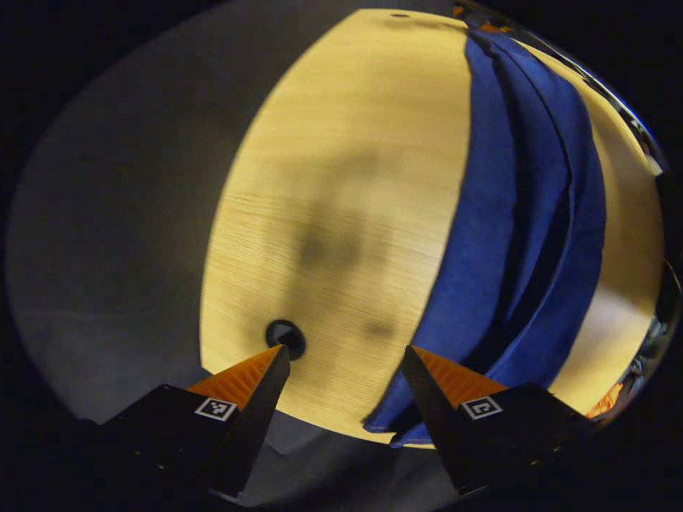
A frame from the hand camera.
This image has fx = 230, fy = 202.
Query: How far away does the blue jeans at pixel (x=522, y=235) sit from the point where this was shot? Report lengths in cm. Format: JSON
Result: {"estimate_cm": 13.3}
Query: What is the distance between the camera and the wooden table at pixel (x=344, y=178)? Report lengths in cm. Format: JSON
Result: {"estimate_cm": 17.7}
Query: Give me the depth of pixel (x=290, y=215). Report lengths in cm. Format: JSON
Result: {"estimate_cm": 18.9}
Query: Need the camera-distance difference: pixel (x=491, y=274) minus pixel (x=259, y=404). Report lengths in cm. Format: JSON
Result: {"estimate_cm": 6.2}
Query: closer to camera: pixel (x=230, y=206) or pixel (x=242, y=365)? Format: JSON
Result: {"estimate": "pixel (x=242, y=365)"}
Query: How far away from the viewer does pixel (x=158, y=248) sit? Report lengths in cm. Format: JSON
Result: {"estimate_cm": 17.2}
